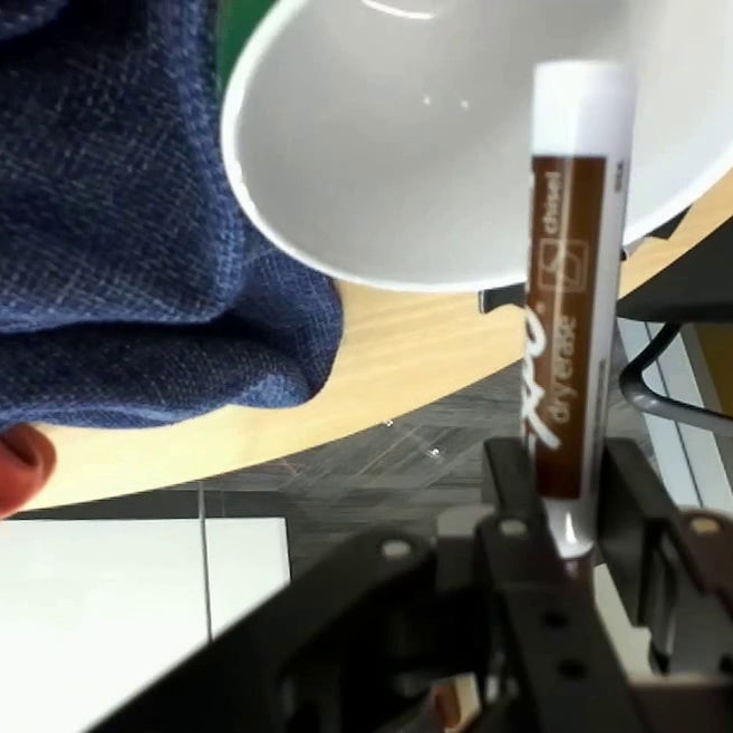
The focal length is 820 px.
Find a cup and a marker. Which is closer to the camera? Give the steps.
Cup: pixel (369, 167), depth ~ 23.6 cm
Marker: pixel (569, 312), depth ~ 14.4 cm
Compare the depths: 14.4 < 23.6
Answer: marker
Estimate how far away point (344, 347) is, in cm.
46.9
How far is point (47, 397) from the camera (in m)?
0.312
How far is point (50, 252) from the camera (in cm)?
23.1
